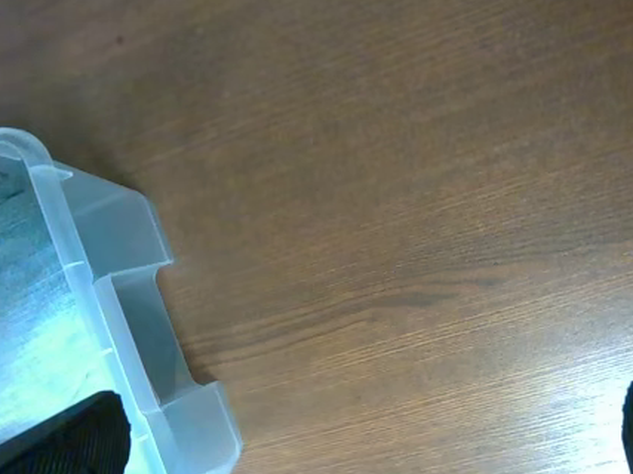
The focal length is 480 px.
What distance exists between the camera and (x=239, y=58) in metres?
0.397

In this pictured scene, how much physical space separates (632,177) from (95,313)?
0.371 metres

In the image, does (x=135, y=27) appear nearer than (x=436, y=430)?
No

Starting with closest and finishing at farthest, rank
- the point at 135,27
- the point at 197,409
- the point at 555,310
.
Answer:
the point at 555,310 < the point at 197,409 < the point at 135,27

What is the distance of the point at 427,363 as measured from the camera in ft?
1.190

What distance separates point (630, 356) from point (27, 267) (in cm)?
44.5

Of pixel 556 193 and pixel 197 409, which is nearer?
pixel 556 193

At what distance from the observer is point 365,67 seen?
37.5cm

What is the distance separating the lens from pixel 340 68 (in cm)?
37.9

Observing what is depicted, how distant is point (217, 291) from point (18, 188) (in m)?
0.158

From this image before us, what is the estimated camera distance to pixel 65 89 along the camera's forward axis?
1.408 ft

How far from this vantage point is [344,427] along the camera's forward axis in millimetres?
376

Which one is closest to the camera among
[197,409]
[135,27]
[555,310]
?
[555,310]

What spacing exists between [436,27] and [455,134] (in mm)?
84

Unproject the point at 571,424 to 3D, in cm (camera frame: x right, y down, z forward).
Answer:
(19.0, 14.0, 34.0)

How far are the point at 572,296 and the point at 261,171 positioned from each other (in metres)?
0.258

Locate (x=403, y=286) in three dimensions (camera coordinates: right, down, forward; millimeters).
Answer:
(68, 38, 367)

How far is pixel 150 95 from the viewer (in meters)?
0.413

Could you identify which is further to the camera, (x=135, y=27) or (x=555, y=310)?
(x=135, y=27)

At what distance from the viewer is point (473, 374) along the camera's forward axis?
0.355 meters

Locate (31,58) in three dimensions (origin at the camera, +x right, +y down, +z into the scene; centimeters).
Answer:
(-24.5, -15.5, 43.7)

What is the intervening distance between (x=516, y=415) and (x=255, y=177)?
0.898ft

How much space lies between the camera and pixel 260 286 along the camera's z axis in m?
0.391
